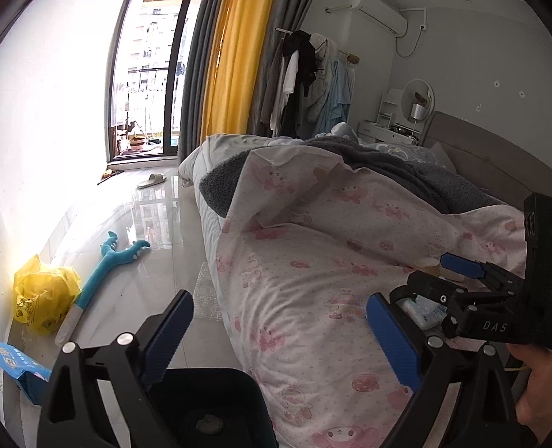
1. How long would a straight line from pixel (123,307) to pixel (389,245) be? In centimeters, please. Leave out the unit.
84.4
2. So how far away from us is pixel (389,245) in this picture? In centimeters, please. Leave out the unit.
37.4
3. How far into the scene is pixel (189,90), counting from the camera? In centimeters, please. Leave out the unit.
145.6
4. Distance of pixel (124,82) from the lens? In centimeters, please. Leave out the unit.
156.4
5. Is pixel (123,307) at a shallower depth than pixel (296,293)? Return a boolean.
False
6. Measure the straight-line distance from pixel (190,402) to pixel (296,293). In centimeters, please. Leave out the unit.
40.3
